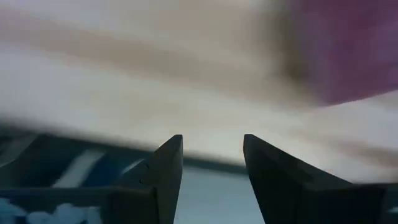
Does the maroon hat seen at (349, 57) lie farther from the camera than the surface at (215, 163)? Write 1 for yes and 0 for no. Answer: 0
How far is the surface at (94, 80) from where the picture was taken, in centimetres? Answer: 16.5
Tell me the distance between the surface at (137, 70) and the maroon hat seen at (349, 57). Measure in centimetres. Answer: 16.5
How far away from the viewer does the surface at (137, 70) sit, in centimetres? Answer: 16.1
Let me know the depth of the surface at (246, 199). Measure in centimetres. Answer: 25.2
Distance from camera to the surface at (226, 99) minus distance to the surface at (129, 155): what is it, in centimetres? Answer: -2.9
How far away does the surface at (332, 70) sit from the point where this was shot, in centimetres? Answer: 16.2
